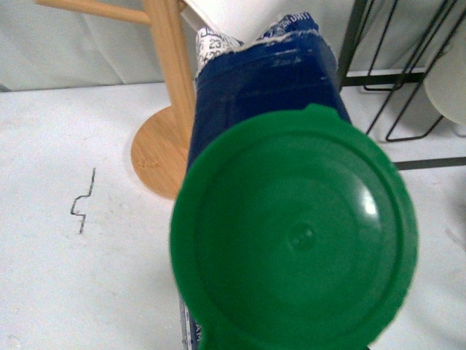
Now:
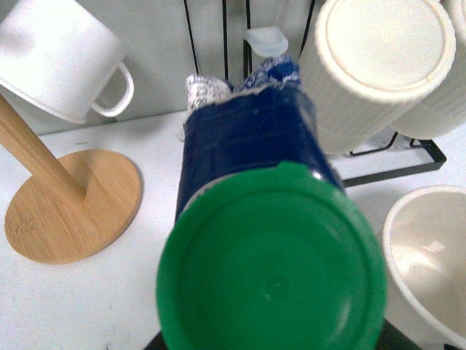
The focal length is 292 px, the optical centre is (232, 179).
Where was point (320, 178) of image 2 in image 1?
moved
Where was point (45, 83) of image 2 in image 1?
[234, 19]
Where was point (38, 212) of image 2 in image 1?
[161, 152]
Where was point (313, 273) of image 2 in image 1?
on the gripper
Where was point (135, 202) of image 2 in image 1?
hidden
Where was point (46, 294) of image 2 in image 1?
hidden
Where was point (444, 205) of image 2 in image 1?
out of view
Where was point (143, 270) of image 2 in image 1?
hidden
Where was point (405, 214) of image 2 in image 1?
out of view
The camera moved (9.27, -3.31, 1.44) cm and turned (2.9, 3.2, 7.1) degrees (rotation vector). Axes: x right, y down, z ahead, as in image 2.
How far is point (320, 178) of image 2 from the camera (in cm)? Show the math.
Match in image 1: it moved, so can't triangulate
Estimated depth: about 5.3 cm
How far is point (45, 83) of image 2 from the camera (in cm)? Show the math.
Match in image 1: (234, 19)
Lens distortion: small
Corrected for the turn = (234, 19) rotated by (-2.9, -3.2, -7.1) degrees = (199, 39)
Disparity in x = 199 - 45 = 154 px
Pixels from centre = 199 - 232 = -33 px
Depth = (focal length * move right - pixels from centre * move ahead) / disparity = (292 * 9.27 - (-33) * 1.44) / 154 = (2706.84 - (-47.52)) / 154 = 2754.36 / 154 = 17.9 cm
